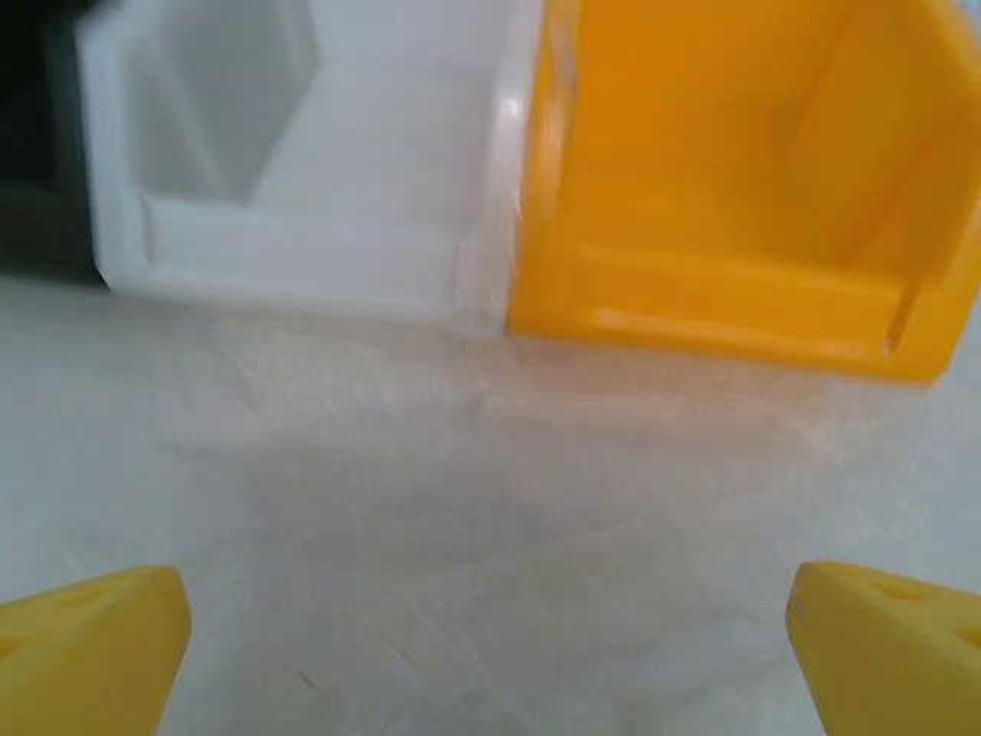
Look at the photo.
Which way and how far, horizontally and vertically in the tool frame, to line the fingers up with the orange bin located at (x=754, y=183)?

You'd move 11.2 cm right and 3.4 cm up.

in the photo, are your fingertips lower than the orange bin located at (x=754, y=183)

Yes.

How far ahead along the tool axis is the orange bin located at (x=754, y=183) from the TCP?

18.6 cm in the pointing direction.

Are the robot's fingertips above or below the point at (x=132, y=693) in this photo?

In the photo, the robot's fingertips are above the point at (x=132, y=693).

